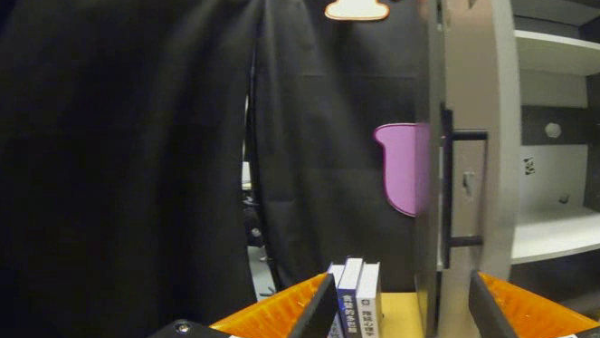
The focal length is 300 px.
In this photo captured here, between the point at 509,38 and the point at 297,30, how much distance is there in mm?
718

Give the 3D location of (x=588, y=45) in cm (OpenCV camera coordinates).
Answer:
(50.1, -26.3, 28.0)

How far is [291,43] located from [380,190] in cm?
53.2

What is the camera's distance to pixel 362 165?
765mm

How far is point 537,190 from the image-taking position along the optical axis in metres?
0.542

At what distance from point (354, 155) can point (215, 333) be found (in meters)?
0.710

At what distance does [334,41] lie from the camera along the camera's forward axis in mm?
725

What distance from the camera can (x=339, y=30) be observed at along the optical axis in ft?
2.347

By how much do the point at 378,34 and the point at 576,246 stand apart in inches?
29.69

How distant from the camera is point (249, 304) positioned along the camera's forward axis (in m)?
0.760

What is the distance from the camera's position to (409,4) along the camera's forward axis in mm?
646

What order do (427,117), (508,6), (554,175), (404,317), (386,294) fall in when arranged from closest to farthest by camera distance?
(508,6)
(427,117)
(554,175)
(404,317)
(386,294)

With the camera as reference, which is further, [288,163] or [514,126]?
[288,163]

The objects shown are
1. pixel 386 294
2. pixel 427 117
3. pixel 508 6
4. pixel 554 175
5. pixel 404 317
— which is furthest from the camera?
pixel 386 294

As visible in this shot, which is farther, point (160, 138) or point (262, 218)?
point (262, 218)

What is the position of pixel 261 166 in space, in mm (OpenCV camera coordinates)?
(-107, -7, 786)

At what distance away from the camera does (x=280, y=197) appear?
79.1 centimetres

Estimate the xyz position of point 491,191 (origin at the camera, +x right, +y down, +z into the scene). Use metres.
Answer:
(0.131, 0.020, 0.168)

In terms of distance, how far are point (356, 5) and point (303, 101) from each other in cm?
34.1

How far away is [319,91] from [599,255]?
2.927ft

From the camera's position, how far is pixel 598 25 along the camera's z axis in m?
0.335

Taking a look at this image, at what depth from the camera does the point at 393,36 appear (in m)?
0.677

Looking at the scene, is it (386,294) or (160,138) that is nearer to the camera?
(160,138)
